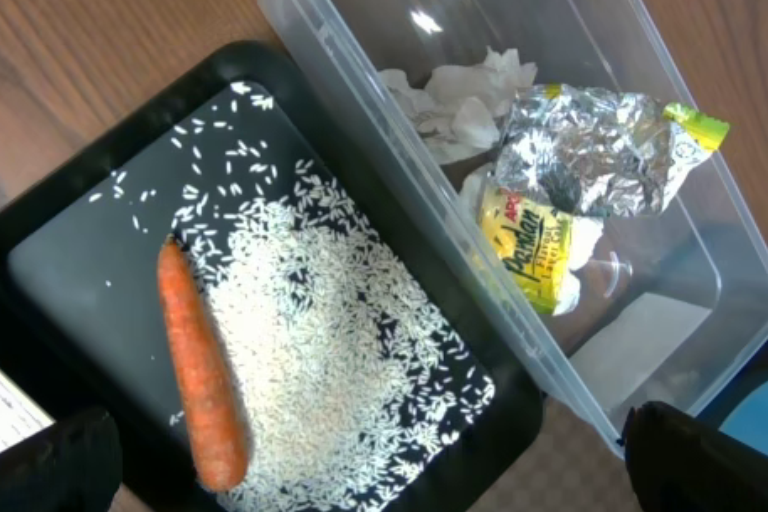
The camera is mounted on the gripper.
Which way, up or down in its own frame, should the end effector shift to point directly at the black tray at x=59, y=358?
Down

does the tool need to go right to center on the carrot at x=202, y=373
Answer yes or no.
No

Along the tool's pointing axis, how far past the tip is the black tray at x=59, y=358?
14.8 cm

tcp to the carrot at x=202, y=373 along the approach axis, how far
14.4 cm

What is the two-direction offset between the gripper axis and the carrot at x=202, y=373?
Left 8.3 cm / down 10.7 cm

